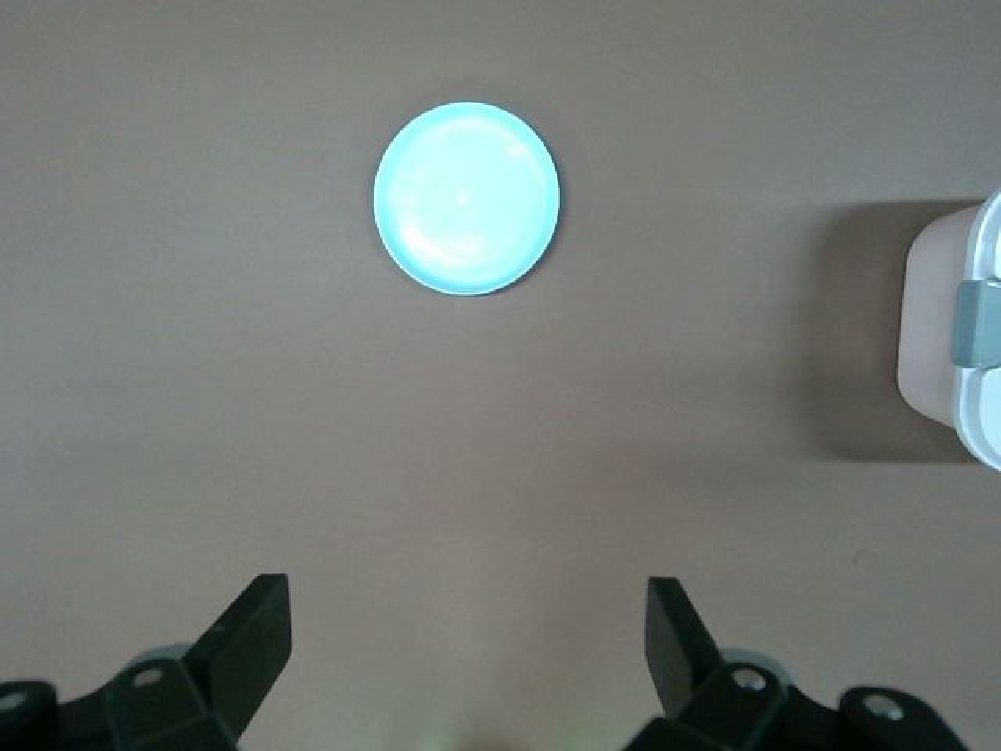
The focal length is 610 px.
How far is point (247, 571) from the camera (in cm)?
69.5
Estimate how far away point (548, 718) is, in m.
0.690
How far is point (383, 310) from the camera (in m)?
0.640
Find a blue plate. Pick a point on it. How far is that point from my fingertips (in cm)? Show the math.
Where the fingertips would meet: pixel (467, 611), depth ≈ 16.4 cm
Blue plate: pixel (466, 183), depth ≈ 60.9 cm
Forward = object depth - fingertip depth = 60.9 - 16.4 = 44.5 cm
Right of the fingertips ≈ -2.9 cm
Down from the fingertips ≈ -26.2 cm
Total distance = √(forward² + right² + down²) = √(44.5² + (-2.9)² + (-26.2)²) = 51.7 cm
